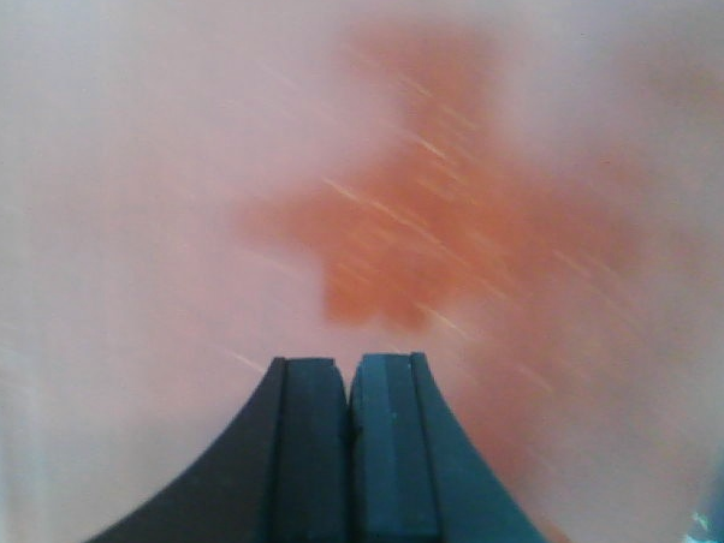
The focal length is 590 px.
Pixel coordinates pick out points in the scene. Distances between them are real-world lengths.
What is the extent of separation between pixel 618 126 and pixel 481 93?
0.043m

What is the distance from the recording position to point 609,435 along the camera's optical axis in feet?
0.700

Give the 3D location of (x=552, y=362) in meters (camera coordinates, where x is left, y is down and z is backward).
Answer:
(-0.063, 0.030, -0.201)

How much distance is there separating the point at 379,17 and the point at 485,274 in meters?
0.083

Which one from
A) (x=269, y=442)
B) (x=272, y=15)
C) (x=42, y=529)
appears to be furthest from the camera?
(x=42, y=529)

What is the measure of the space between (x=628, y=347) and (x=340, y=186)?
110 millimetres

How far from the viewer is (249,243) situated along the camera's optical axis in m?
0.179

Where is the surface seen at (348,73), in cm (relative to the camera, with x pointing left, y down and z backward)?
(0.4, -5.5, -16.4)

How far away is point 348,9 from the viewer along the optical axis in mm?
158

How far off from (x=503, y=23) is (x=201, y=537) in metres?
0.149

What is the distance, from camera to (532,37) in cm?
16.6

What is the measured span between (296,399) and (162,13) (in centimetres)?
11.5

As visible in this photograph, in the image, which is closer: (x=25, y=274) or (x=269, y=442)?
(x=269, y=442)

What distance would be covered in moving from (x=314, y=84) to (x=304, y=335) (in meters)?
0.078

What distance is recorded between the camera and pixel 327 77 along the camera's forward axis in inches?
6.48

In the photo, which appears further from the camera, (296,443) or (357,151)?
(357,151)

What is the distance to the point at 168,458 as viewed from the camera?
0.203 metres

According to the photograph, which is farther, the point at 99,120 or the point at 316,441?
the point at 99,120

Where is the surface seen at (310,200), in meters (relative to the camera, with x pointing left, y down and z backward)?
(0.015, -0.021, -0.176)

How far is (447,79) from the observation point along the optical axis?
0.167 m

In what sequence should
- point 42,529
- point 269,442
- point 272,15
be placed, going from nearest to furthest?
point 269,442 < point 272,15 < point 42,529

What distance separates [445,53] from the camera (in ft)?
0.539

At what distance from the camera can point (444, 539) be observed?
69 millimetres
